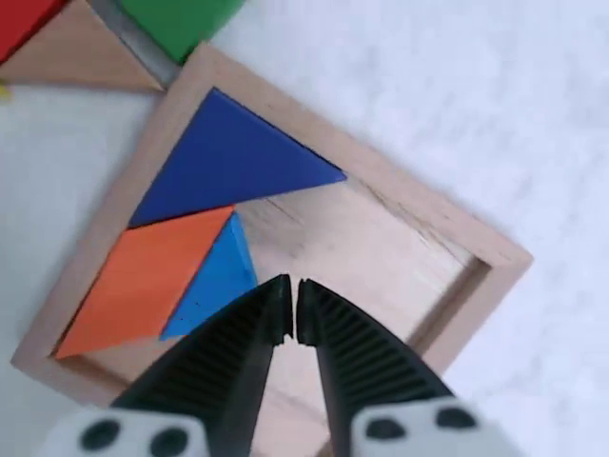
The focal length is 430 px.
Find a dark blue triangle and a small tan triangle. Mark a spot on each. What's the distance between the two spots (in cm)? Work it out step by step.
Dark blue triangle: pixel (231, 159), depth ~ 12.1 cm
Small tan triangle: pixel (74, 49), depth ~ 11.3 cm
Difference across the image ~ 4.8 cm
Depth difference = 12.1 - 11.3 = 0.8 cm
Straight-line distance = sqrt(difference across the image**2 + depth difference**2) = sqrt(4.8**2 + 0.8**2) = 4.9 cm
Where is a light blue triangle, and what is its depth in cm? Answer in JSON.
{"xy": [225, 276], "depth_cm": 13.2}
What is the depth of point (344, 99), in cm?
12.6
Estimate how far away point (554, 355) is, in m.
0.151
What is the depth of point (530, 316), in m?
0.146
